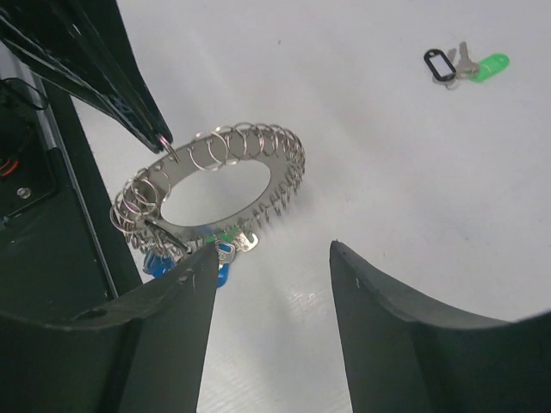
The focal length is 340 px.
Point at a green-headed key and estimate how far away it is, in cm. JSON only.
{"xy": [491, 64], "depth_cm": 37.0}
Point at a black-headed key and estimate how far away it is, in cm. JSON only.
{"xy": [441, 64], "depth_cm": 38.3}
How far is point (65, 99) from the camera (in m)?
0.447
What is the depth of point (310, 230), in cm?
34.1
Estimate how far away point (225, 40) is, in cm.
43.9
